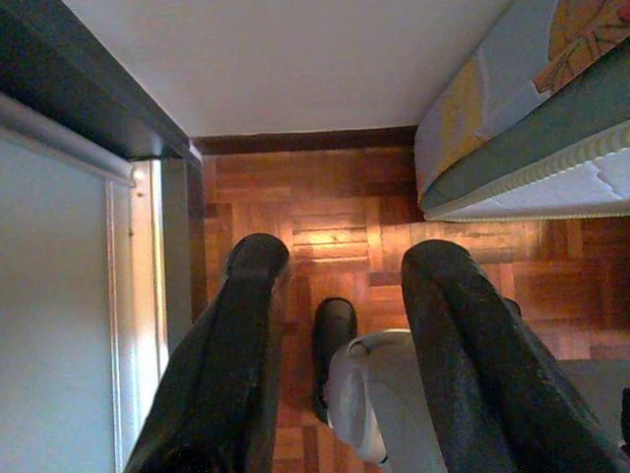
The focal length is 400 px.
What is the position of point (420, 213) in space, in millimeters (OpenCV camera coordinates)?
(172, -41, 674)

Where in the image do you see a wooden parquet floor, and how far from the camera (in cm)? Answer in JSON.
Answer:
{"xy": [296, 197], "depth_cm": 67.6}

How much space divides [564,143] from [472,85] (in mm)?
153

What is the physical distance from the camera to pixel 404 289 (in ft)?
0.364

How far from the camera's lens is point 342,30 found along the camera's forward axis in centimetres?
33.0

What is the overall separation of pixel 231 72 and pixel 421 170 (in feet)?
1.065

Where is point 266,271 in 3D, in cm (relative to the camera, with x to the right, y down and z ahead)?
(-1.1, 0.7, 8.2)

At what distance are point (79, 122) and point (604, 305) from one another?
831 mm

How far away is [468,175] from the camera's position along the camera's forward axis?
42.0 centimetres

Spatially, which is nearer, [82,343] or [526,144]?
[526,144]

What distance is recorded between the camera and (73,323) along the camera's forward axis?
0.415 m

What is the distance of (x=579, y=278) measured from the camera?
0.683 metres

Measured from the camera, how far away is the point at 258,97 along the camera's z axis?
1.526ft

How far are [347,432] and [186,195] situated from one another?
1.286ft

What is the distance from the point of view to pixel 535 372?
5.9 cm

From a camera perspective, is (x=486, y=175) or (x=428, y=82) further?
(x=428, y=82)

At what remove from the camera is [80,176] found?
43.8cm

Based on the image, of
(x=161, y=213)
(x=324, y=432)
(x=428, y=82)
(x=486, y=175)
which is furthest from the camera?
(x=324, y=432)
